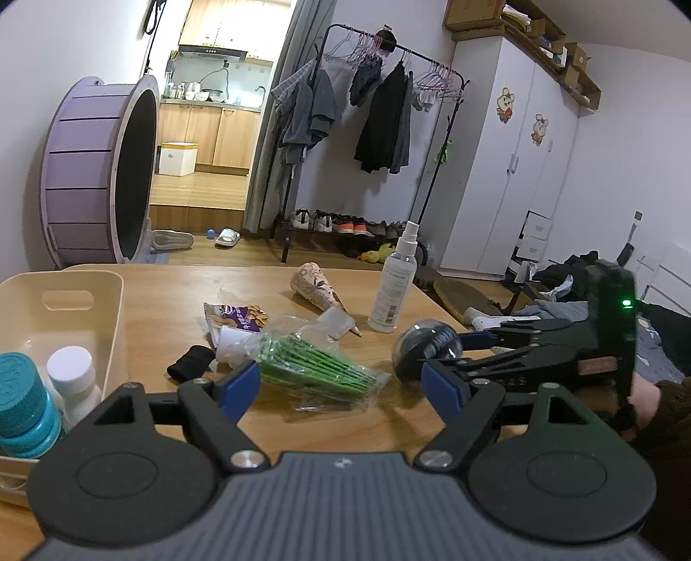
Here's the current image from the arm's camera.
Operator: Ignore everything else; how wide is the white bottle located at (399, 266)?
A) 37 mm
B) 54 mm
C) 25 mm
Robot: A
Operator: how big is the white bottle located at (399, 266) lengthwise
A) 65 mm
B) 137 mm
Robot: B
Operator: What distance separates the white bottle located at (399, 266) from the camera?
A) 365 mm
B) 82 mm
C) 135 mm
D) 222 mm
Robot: A
